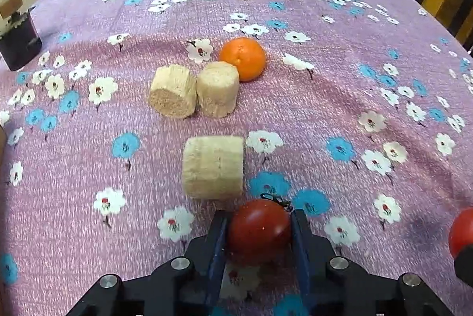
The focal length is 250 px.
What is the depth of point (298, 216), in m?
0.109
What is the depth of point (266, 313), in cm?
10.3
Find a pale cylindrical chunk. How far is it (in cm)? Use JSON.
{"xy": [212, 159], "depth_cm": 11.4}
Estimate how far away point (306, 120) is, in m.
0.171
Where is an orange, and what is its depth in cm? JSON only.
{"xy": [243, 52], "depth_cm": 16.2}
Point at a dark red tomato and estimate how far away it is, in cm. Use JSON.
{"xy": [258, 233], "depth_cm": 10.0}
